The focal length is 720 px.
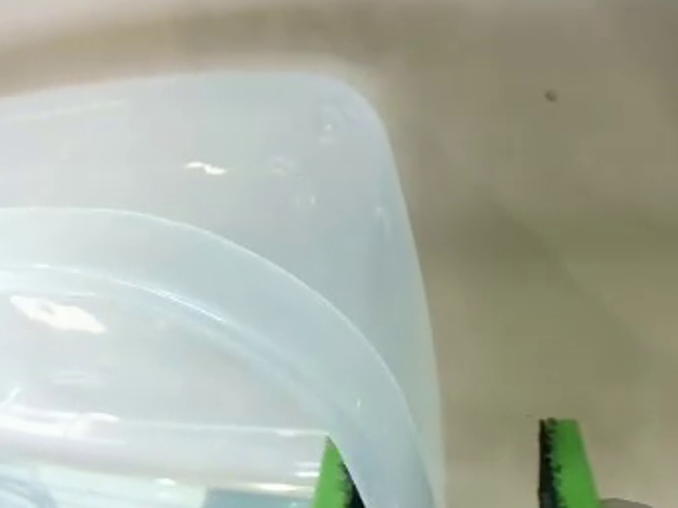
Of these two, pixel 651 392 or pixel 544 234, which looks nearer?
pixel 544 234

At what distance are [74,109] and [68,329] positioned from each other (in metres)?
0.088

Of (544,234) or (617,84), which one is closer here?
(617,84)

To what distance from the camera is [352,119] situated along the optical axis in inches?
6.79

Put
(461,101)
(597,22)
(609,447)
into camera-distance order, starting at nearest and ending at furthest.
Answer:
1. (597,22)
2. (461,101)
3. (609,447)

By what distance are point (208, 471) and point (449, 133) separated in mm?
169

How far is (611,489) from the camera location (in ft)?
0.792

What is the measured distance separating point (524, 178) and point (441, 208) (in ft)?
0.077

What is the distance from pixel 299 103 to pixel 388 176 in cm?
2.9

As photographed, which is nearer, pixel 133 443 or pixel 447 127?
pixel 447 127

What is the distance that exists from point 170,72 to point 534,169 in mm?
95

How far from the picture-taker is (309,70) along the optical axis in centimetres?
16.9

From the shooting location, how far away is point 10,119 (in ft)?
0.651

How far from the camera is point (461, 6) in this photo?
0.495 feet

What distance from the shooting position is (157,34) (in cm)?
17.2

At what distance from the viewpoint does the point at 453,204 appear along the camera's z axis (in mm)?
183

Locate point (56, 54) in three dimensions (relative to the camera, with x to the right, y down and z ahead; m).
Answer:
(-0.078, -0.055, 0.182)

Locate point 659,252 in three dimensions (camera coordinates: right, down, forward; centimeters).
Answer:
(8.4, -0.1, 17.6)

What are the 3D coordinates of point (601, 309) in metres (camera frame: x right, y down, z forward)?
(0.074, 0.015, 0.192)

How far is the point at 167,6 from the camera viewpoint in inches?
6.56

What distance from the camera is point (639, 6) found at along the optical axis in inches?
5.50

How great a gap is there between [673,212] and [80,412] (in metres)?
0.229

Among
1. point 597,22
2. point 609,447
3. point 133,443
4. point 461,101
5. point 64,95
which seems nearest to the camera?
point 597,22
